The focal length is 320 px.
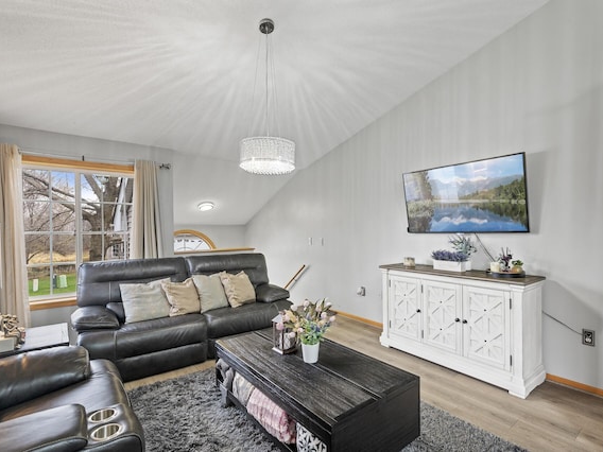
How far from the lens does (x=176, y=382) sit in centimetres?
281

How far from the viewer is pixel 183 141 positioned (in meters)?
4.48

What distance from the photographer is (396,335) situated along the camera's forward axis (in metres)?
3.52

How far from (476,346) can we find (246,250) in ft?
14.6

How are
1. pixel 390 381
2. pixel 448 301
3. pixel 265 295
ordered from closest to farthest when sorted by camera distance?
pixel 390 381, pixel 448 301, pixel 265 295

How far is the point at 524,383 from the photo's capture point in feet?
8.11

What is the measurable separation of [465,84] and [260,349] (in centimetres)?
330

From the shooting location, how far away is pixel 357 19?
2.70 meters

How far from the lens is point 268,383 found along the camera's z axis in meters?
1.88

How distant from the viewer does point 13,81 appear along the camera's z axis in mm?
2898

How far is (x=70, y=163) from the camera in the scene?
158 inches

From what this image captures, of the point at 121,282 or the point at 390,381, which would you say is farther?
the point at 121,282

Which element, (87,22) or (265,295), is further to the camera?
(265,295)

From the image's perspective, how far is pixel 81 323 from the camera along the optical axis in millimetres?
2881

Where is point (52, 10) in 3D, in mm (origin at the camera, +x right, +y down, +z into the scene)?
(-1685, -1467, 2253)

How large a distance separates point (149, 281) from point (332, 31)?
3.16m

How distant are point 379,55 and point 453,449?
3298mm

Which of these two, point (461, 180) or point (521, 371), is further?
point (461, 180)

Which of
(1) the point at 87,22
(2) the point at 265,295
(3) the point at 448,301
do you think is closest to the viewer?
(1) the point at 87,22

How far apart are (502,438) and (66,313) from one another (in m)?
4.52

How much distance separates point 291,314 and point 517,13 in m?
3.27

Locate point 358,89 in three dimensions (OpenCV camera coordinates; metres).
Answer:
(0.67, -1.60, 3.75)

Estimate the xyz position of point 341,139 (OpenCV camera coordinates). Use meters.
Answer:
(0.61, -1.29, 4.79)
